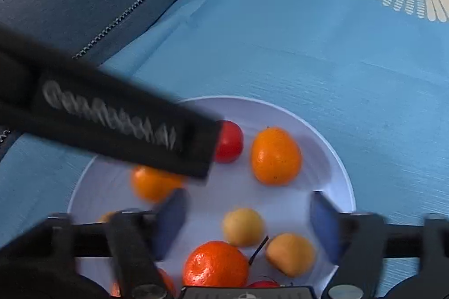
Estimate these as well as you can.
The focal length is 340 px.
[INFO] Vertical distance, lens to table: 9 inches
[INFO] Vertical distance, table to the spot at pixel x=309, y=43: 0 inches
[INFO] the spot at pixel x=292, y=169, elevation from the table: 1 inch
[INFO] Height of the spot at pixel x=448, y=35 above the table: 0 inches
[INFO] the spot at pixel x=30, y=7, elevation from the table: 4 inches
